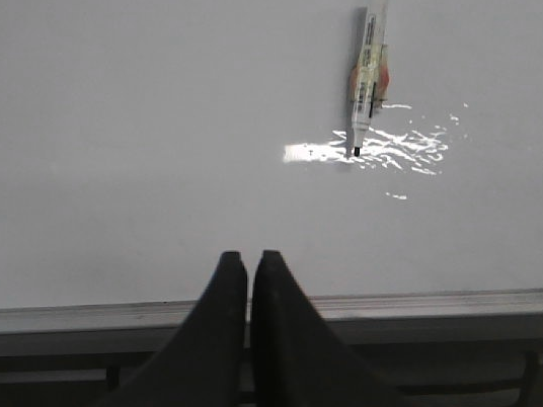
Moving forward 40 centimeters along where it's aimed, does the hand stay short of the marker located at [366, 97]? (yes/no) no
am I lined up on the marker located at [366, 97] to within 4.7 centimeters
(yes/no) no
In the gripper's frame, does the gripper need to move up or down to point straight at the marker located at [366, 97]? down
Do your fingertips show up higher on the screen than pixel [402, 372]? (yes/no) yes
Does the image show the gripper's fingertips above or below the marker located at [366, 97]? below
